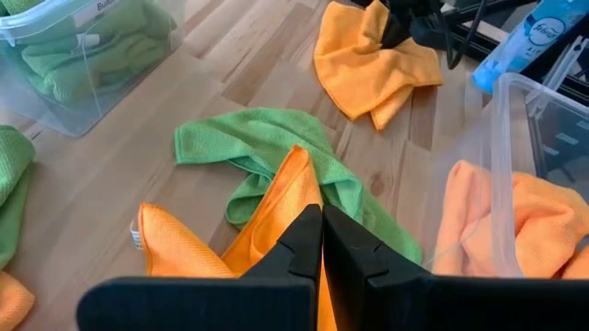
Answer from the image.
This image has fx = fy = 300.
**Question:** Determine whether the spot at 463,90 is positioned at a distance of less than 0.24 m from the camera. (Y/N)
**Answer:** N

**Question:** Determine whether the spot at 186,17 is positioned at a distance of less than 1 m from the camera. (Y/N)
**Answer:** Y

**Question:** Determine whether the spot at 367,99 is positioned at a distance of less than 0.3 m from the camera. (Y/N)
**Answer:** N

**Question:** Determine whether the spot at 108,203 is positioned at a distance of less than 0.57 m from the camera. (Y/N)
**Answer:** Y

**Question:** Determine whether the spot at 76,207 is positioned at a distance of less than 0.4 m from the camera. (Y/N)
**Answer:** Y

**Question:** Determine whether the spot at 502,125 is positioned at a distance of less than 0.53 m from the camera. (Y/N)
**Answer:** Y

